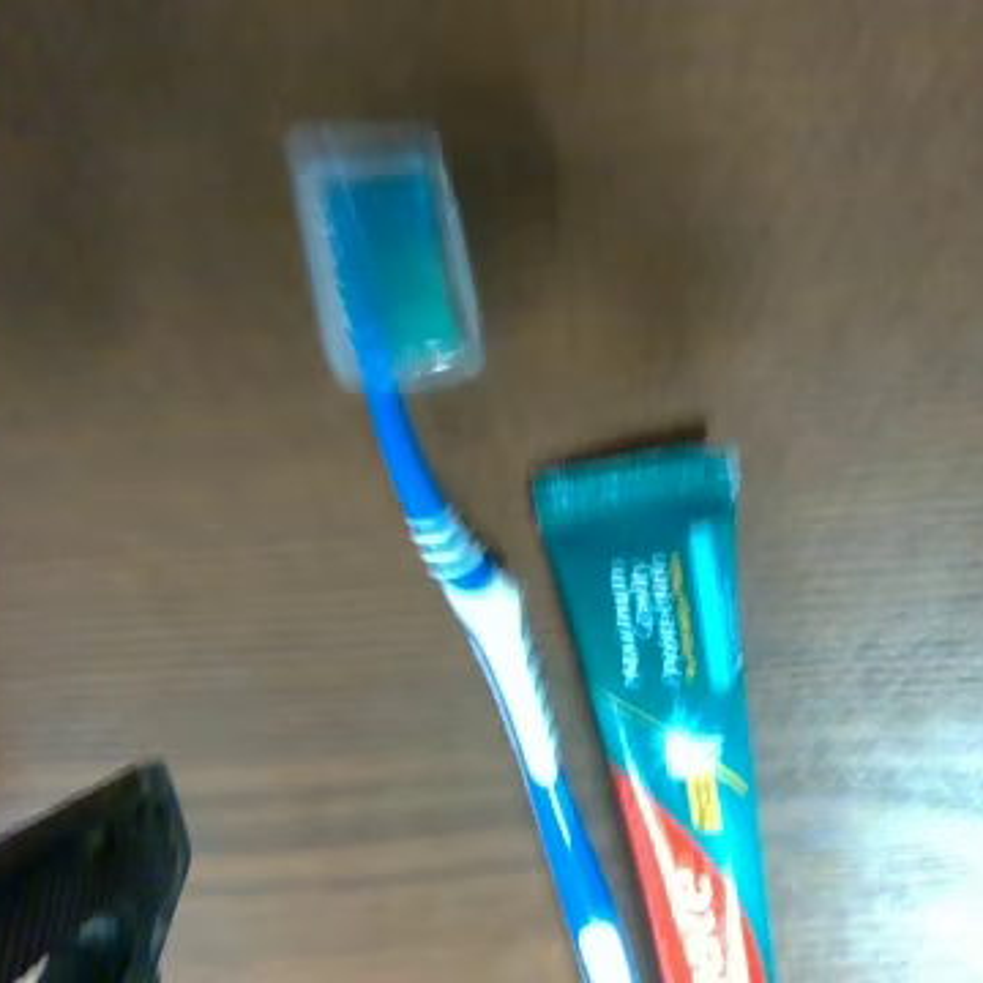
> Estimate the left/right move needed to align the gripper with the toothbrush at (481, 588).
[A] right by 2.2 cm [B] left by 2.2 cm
[B] left by 2.2 cm
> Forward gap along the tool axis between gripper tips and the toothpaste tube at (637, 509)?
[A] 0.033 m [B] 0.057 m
[B] 0.057 m
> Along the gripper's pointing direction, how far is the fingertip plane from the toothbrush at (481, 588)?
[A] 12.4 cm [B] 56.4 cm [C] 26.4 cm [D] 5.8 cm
[D] 5.8 cm
